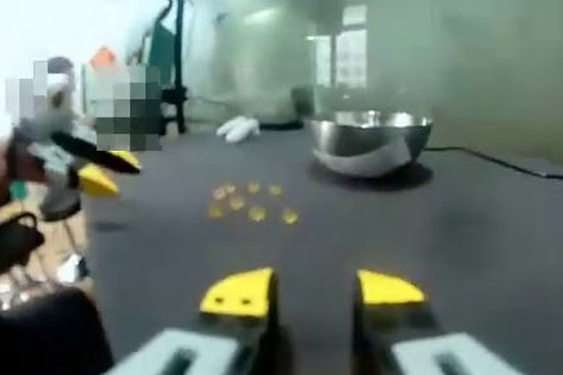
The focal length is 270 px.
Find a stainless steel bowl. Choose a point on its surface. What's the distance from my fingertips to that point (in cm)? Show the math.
Where the fingertips would meet: pixel (337, 259), depth ≈ 12.8 cm
Stainless steel bowl: pixel (361, 144), depth ≈ 33.6 cm
Forward = object depth - fingertip depth = 33.6 - 12.8 = 20.8 cm
Right of the fingertips ≈ 4.6 cm
Down from the fingertips ≈ -6.1 cm
Distance = √(forward² + right² + down²) = √(20.8² + 4.6² + (-6.1)²) = 22.2 cm
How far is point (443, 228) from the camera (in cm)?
24.8
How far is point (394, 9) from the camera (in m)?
0.656
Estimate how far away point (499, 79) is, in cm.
51.0
